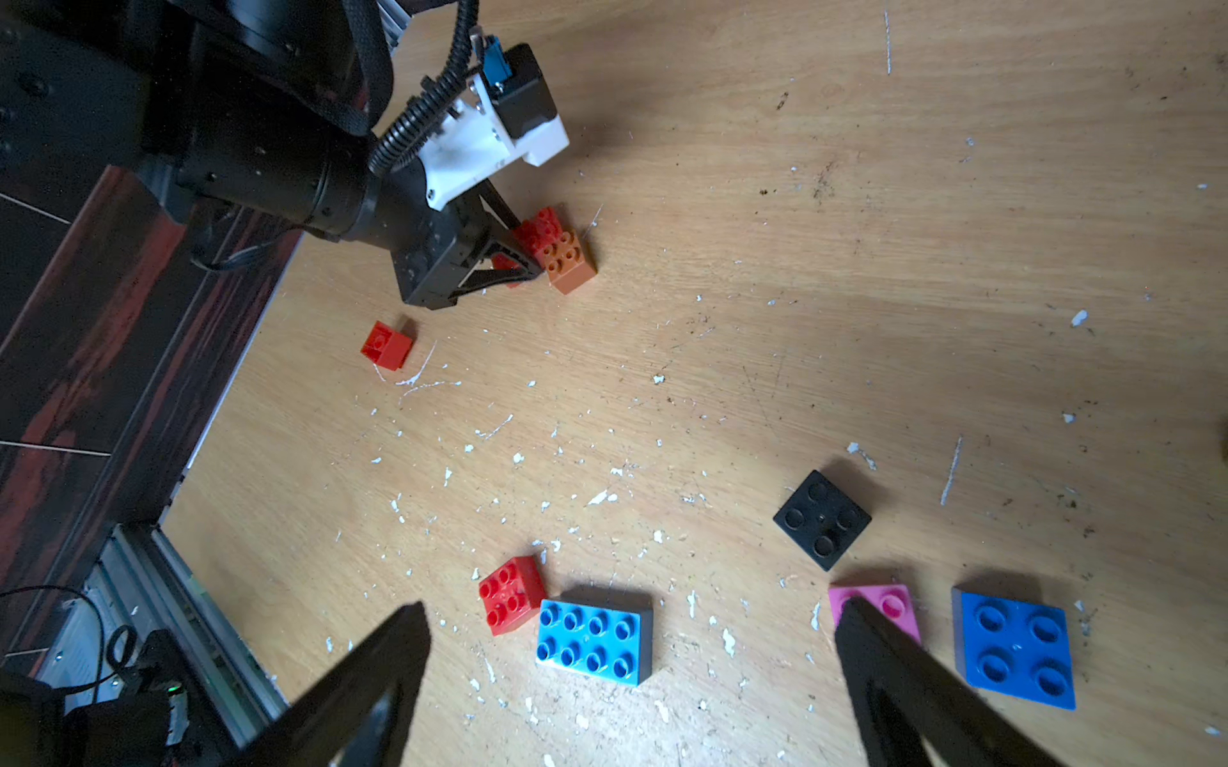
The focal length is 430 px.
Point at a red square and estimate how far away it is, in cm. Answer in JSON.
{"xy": [511, 593], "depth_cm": 26.3}
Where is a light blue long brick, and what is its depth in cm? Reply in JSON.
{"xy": [595, 641], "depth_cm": 23.2}
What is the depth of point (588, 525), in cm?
27.4
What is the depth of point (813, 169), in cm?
27.9
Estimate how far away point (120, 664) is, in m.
0.380
